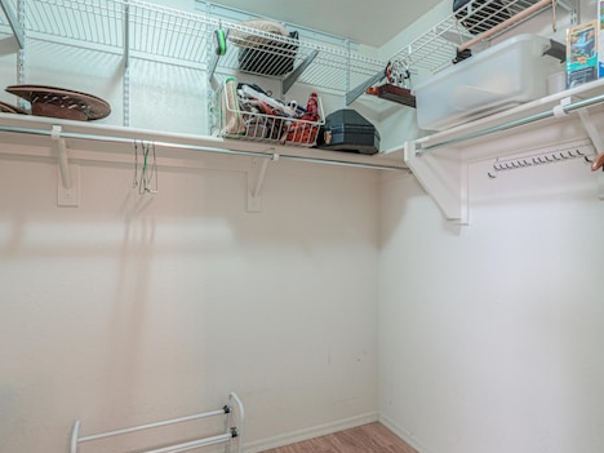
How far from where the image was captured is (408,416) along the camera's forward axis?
6.72 ft

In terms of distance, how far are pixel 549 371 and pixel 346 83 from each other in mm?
1812

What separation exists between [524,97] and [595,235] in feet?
1.85

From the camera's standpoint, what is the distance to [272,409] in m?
1.97

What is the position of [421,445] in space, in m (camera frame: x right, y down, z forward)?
(0.68, 1.26, 1.94)

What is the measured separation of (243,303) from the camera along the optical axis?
1902 millimetres

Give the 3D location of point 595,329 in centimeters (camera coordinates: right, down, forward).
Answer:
(107, 38, 130)

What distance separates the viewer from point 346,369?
7.19 feet

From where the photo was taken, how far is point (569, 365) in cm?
136

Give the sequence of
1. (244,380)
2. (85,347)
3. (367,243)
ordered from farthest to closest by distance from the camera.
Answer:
1. (367,243)
2. (244,380)
3. (85,347)

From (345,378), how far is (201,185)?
4.96 ft

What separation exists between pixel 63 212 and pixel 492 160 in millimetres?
2023

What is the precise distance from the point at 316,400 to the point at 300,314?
0.57 meters

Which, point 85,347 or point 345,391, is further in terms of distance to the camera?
point 345,391

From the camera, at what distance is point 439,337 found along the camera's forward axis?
6.14ft

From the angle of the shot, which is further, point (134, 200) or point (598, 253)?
point (134, 200)

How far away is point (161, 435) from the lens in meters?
1.69

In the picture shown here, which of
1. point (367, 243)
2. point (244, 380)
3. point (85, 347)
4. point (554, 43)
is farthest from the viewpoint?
point (367, 243)

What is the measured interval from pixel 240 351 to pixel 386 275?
105 cm

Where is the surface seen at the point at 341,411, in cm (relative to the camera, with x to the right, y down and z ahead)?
(25, 120, 217)

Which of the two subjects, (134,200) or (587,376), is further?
(134,200)

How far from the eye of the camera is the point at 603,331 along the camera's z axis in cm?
128

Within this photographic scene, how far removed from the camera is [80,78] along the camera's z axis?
1600 millimetres
